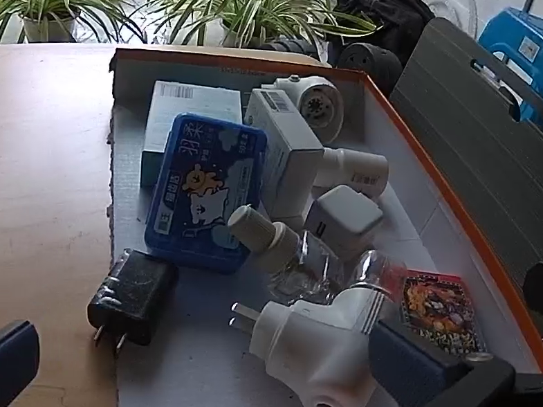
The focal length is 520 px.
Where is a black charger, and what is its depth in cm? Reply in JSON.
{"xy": [132, 295], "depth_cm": 25.8}
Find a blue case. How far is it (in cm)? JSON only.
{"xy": [205, 195], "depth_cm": 29.2}
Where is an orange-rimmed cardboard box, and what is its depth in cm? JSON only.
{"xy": [471, 233], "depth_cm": 30.7}
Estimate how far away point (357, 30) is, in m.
1.292
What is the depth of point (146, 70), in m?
0.419
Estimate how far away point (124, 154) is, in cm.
37.9
